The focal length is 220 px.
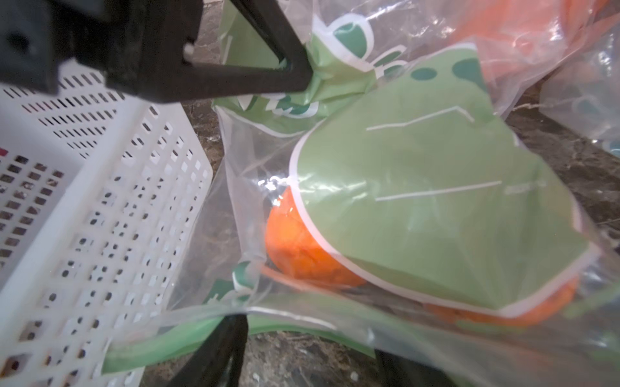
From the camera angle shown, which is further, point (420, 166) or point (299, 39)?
point (299, 39)

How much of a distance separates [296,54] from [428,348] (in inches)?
5.08

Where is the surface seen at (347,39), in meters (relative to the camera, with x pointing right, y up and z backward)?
(0.018, 0.068, -0.103)

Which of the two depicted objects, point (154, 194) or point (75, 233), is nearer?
point (75, 233)

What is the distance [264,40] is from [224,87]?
3.7 centimetres

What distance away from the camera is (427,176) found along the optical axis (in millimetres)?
84

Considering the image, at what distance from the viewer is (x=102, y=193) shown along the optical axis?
112 mm

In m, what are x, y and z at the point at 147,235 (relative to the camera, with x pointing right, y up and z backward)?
(-0.111, -0.027, -0.148)

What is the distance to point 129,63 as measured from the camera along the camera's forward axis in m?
0.071

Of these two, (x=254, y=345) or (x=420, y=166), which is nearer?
(x=420, y=166)

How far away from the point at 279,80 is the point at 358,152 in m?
0.056

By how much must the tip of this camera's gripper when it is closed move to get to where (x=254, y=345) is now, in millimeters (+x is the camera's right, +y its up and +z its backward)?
(-37, -43, -47)

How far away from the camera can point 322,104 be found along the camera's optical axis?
128mm

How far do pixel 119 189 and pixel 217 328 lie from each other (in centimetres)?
10.0

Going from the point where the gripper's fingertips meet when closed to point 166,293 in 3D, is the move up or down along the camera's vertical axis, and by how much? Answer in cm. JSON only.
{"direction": "down", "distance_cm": 2.4}

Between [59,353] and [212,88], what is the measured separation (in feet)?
0.480

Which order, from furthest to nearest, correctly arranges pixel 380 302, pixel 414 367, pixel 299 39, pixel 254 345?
pixel 254 345 > pixel 299 39 > pixel 380 302 > pixel 414 367

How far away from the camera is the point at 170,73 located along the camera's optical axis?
78 millimetres

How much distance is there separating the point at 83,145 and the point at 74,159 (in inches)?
1.62

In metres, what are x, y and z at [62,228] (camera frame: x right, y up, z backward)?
(-0.110, -0.015, -0.097)

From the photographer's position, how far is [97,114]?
19.8 cm

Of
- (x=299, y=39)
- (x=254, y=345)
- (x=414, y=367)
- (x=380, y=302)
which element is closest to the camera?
(x=414, y=367)

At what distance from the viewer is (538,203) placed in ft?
0.251

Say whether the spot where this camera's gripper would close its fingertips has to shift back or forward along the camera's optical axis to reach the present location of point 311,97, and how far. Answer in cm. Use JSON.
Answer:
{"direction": "forward", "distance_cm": 3.1}

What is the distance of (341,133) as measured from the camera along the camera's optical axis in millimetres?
100

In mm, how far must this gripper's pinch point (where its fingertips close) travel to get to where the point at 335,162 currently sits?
64

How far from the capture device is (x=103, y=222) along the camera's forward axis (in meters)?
0.117
